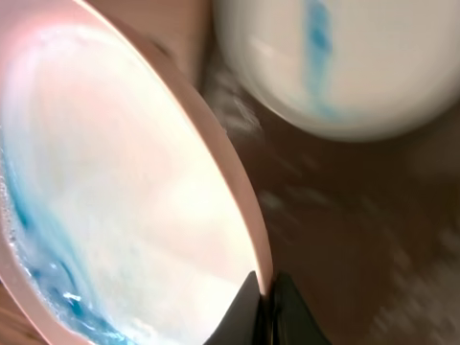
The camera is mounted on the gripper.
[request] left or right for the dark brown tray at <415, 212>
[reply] right
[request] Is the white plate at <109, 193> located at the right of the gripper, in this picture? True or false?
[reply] False
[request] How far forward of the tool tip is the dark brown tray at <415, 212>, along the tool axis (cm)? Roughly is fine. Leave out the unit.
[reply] 14
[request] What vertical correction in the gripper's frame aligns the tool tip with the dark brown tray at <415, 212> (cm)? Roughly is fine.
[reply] down 6
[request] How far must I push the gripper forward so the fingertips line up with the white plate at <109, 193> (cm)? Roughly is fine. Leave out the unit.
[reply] 5
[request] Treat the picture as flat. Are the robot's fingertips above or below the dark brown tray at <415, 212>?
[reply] Below
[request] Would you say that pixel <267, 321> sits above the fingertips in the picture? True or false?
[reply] False
